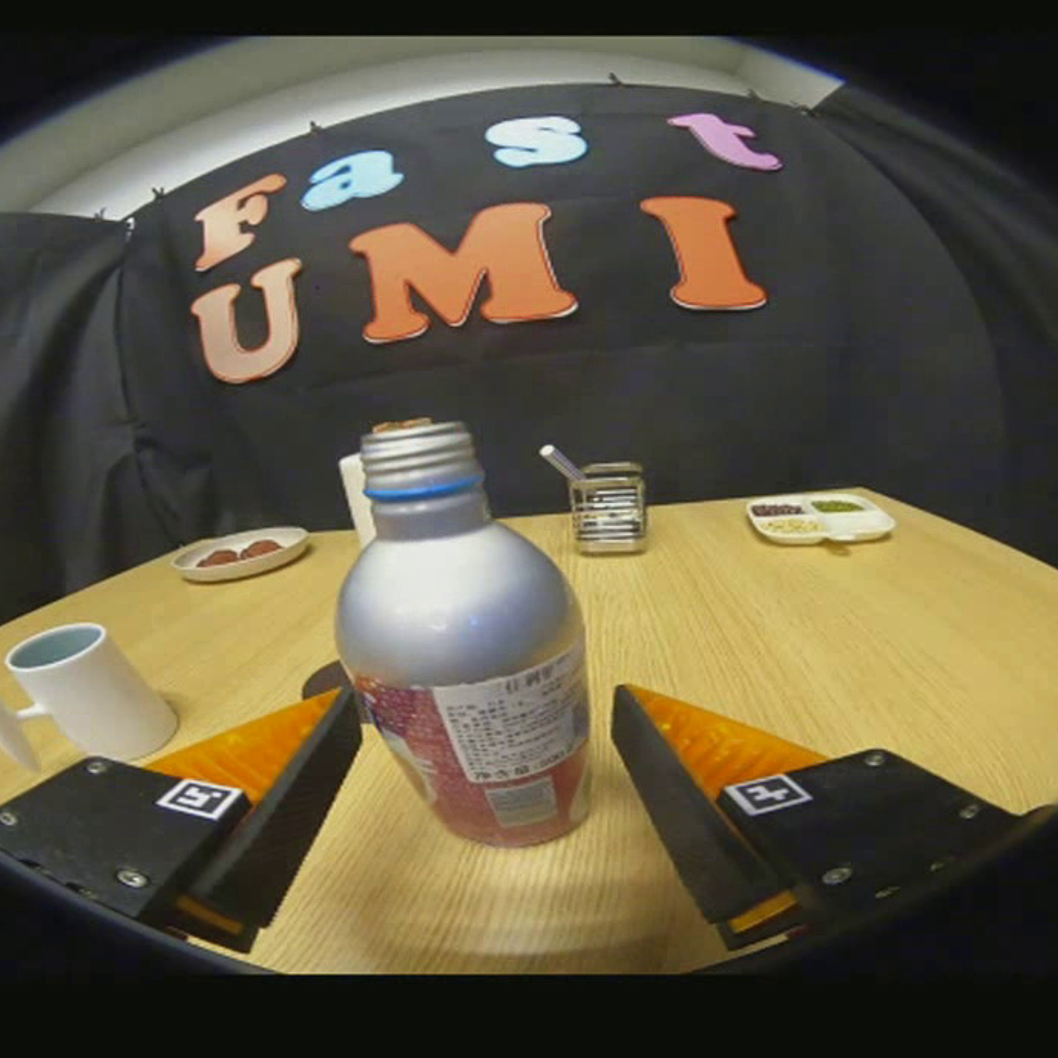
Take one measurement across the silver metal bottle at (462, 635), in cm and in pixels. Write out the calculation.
True span ≈ 6.5 cm
Opposite edges: (340, 643), (583, 629)
Span in pixels = √((583 − 340)² + (643 − 629)²) = 243 px
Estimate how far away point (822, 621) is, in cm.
28.3
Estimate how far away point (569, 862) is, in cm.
14.6
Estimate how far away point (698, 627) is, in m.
0.318
